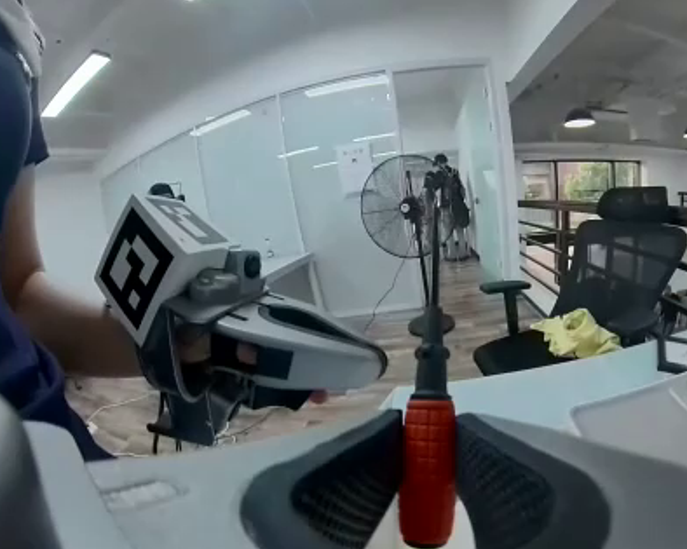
Q: From the camera's viewpoint, is the spot at (468, 352) closer in than the red handle located at (428, 466)?
A: No.
Q: Give me the range from the camera to the spot at (644, 262).
A: Estimated at 0.59 m.
Q: how far apart the spot at (593, 68) and the red handle located at (428, 466)
A: About 5.77 m, straight-line.
Q: quick q: the spot at (372, 426) farther from cam than the spot at (593, 68)?
A: No.
Q: What distance is the spot at (269, 171) from the camera at?
A: Estimated at 2.77 m.
Q: The spot at (468, 352) is how far from the spot at (644, 262)?
A: Around 1.36 m, point to point.
